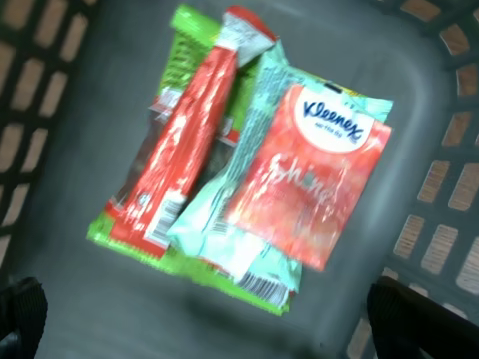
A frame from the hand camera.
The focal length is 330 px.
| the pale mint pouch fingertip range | 3.3 in |
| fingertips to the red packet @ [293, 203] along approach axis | 2.2 in |
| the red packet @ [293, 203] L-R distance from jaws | 1.5 in right |
